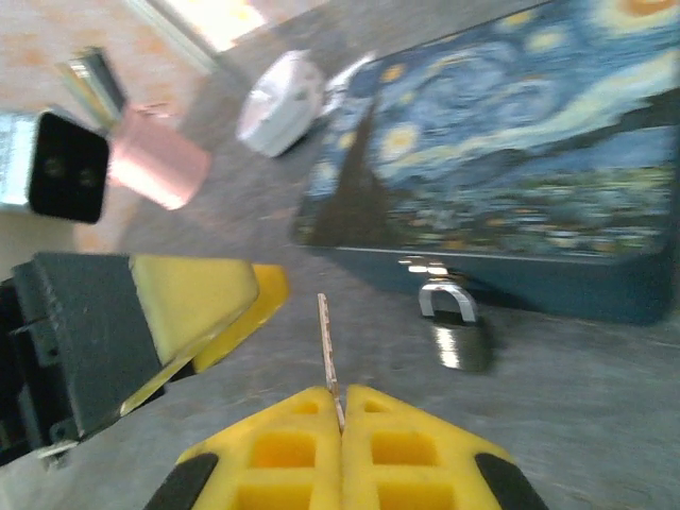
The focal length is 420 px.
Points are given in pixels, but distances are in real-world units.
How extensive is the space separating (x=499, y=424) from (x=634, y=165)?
12.7 cm

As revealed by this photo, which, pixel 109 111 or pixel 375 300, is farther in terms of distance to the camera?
pixel 109 111

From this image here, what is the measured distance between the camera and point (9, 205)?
0.159 m

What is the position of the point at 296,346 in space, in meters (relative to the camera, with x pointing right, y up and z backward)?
(-0.034, -0.069, -0.300)

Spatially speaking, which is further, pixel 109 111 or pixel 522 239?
pixel 109 111

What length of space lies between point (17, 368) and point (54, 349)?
0.013 metres

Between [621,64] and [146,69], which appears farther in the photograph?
[146,69]

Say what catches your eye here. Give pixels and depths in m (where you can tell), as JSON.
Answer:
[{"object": "tin", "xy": [510, 159], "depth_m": 0.164}, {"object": "padlock", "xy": [456, 327], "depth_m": 0.198}, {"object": "key", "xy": [327, 351]}]

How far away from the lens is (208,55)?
765 mm

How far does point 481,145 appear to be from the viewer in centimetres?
17.6

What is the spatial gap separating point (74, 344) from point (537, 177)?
0.167m

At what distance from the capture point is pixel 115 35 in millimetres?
682

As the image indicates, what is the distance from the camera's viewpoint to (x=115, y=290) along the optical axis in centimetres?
12.8

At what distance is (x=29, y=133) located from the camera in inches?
6.30

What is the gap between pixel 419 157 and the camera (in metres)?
0.196

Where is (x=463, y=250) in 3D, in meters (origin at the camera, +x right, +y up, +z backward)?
(0.046, 0.001, -0.160)

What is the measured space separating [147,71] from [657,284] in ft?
2.636

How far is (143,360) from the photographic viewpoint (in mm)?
126
